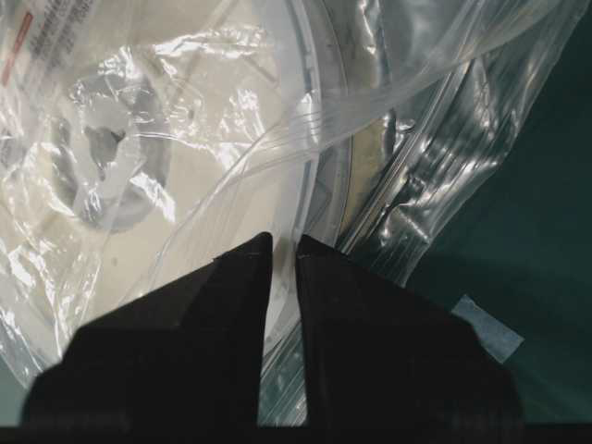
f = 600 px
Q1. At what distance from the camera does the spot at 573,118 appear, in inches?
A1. 5.3 inches

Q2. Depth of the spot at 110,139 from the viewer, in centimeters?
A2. 21.1 centimeters

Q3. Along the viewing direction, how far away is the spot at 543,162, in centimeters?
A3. 14.0 centimeters

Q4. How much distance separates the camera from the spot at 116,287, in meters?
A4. 0.224 meters

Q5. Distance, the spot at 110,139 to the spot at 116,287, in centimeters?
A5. 5.5 centimeters

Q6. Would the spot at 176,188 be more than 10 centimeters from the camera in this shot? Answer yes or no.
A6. yes

